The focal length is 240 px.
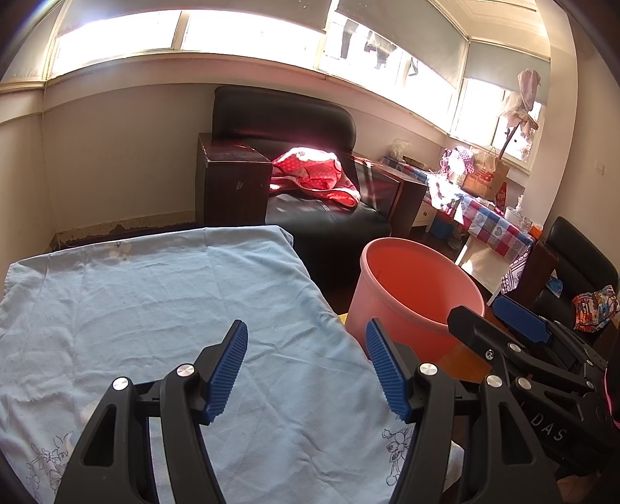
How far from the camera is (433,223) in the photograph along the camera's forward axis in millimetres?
1933

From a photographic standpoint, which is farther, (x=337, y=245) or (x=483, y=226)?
(x=483, y=226)

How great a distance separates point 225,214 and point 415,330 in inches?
21.92

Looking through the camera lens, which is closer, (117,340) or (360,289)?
(117,340)

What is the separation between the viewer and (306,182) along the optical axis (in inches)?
39.27

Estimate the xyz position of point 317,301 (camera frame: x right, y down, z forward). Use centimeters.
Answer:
(1.1, 4.7, 28.9)

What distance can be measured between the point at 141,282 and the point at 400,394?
1.032 ft

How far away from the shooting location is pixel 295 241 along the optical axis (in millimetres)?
775

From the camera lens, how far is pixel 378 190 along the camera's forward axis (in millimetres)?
994

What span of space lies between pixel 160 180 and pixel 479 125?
8.659 ft

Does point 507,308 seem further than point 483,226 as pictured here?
No

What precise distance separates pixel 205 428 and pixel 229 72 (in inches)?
51.83

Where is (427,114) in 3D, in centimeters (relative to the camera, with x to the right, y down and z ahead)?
(106.7, -133.7, 164.1)

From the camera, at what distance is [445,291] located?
15.98 inches

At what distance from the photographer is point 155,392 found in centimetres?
6.3

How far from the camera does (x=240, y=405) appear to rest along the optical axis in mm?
176

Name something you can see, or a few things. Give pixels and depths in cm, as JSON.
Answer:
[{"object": "light blue cloth", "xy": [155, 310], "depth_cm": 23.3}]

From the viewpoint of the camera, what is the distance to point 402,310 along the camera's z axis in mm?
263
